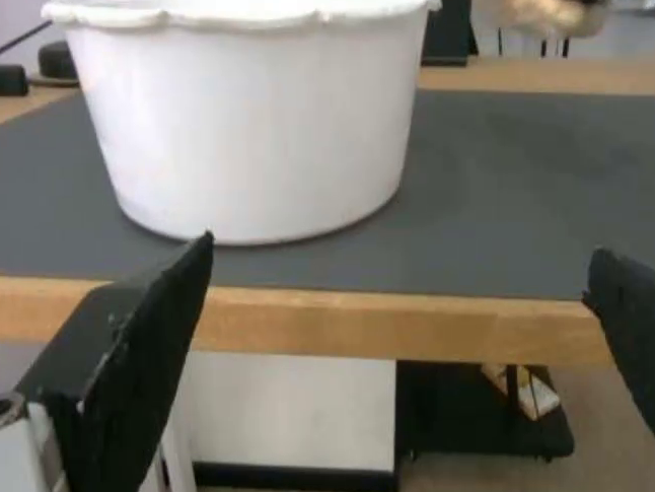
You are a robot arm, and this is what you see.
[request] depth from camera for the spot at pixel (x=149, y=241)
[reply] 0.301 meters
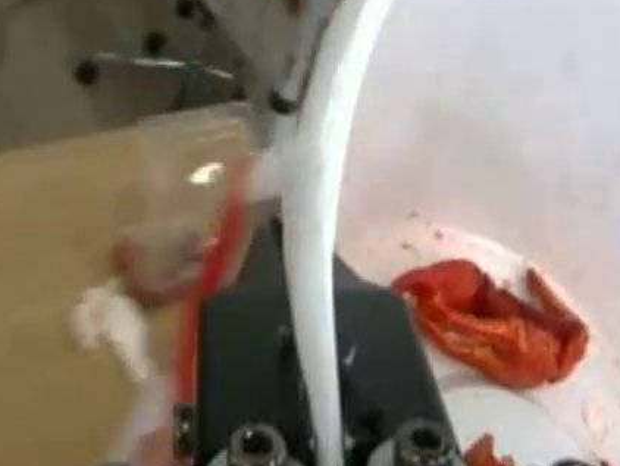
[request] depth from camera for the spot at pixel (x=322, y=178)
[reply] 0.127 meters
